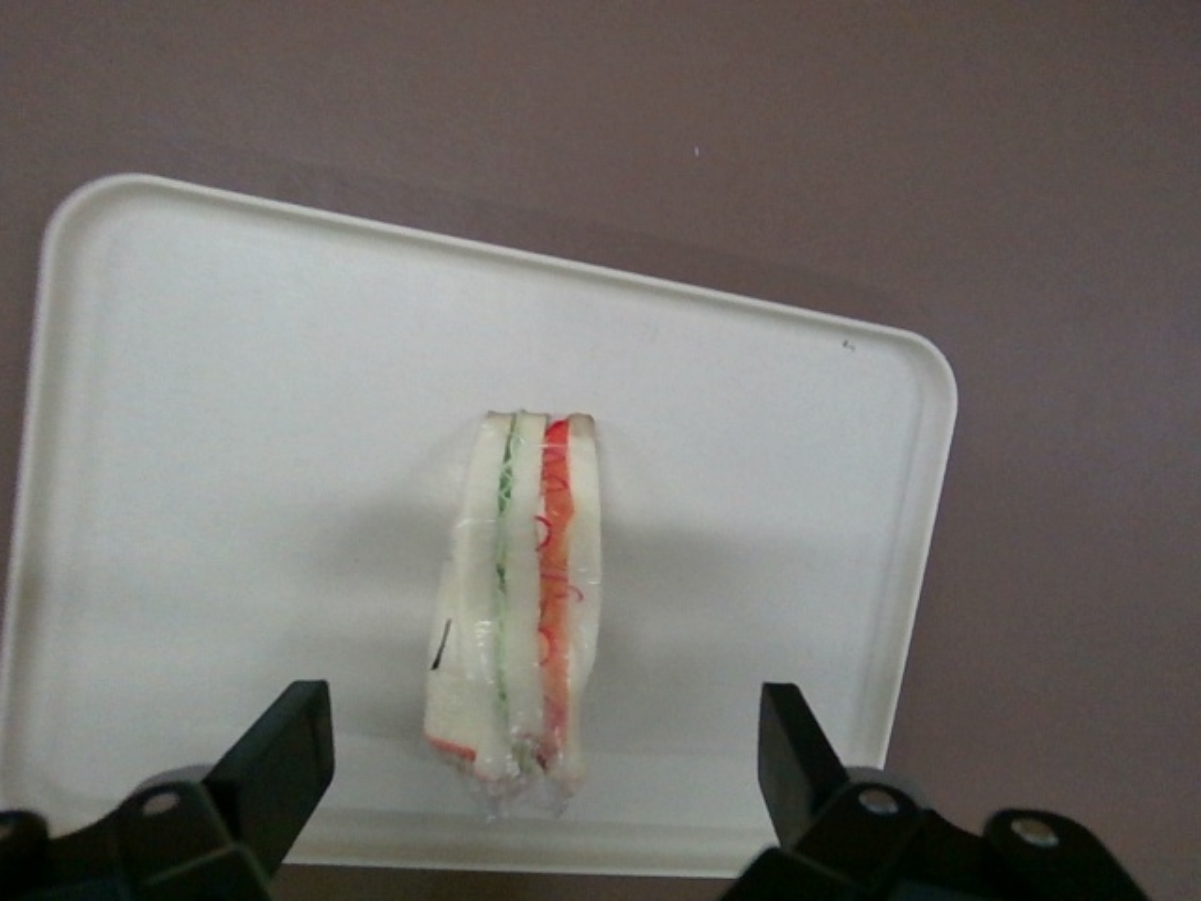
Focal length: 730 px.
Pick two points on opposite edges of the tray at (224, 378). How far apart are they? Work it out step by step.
Actual span ≈ 38.5 cm
Edge pixels: (18, 486), (905, 664)
Span in the image = √((905 - 18)² + (664 - 486)²) = 905 px
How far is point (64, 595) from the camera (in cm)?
27.8
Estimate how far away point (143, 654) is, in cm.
28.6
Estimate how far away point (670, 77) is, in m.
0.304
